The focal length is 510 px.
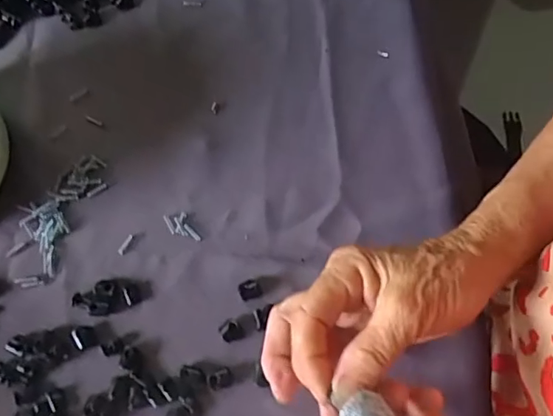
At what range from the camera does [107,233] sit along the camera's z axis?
1.253 feet

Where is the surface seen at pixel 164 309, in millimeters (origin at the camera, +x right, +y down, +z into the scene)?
(-78, 71, 358)

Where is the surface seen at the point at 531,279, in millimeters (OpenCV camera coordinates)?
(149, 42, 297)

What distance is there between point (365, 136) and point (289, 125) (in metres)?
0.060

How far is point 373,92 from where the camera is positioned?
41.5 centimetres

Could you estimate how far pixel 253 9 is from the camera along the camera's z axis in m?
0.449

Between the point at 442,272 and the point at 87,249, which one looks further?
the point at 87,249

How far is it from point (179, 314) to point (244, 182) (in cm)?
10.8

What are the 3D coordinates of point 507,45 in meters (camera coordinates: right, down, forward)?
(0.511, -0.359, 1.124)

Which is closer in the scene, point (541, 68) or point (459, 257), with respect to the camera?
point (459, 257)

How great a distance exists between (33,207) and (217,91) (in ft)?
0.552

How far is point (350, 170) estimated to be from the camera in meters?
0.387

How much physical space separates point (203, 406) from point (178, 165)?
0.584 ft

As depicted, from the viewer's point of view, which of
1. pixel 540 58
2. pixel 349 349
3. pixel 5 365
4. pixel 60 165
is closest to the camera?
pixel 349 349

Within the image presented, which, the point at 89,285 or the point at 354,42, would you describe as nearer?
the point at 89,285

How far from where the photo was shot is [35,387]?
34.3 cm

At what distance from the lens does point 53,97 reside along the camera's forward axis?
43.0 centimetres

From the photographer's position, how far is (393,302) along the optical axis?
254mm

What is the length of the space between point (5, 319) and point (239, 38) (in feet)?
0.943

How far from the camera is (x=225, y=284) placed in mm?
362

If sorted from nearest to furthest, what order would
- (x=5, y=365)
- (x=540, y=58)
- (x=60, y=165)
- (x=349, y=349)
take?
(x=349, y=349)
(x=5, y=365)
(x=60, y=165)
(x=540, y=58)

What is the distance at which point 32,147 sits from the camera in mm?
411

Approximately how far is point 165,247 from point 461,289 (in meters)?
0.210
